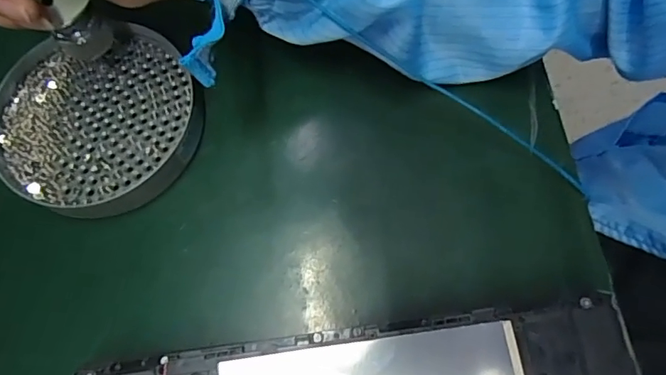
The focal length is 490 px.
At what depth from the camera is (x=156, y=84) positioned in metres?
0.29

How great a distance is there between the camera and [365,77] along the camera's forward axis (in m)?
0.29

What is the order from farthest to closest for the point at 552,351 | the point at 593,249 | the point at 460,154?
the point at 460,154 → the point at 593,249 → the point at 552,351

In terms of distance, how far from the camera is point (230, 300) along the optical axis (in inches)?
10.00

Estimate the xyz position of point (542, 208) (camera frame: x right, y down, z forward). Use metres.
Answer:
(0.111, 0.011, 0.259)

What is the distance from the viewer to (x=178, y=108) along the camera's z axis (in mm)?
282

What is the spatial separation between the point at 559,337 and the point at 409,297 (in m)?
0.07

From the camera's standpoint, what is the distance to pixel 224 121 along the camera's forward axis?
0.28 metres

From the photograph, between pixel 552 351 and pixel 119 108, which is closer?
pixel 552 351

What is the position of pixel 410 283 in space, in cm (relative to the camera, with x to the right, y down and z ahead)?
(4.0, 5.0, 25.6)

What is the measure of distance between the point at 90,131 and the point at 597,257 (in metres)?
0.28

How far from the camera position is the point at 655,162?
0.39 meters

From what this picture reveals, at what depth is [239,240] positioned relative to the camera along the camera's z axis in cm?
26.9

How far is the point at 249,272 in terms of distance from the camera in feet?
0.86

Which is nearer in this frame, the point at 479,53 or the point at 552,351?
the point at 552,351

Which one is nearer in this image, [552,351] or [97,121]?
[552,351]

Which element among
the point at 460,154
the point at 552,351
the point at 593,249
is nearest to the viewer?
the point at 552,351

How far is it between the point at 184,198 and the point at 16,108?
11.4cm

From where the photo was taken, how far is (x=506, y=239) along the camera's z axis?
25.8 cm

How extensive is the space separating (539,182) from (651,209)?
14.9cm

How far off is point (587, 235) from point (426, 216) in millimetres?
82

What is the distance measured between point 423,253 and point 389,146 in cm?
6.4

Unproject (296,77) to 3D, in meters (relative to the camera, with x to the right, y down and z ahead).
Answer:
(-0.021, -0.064, 0.288)
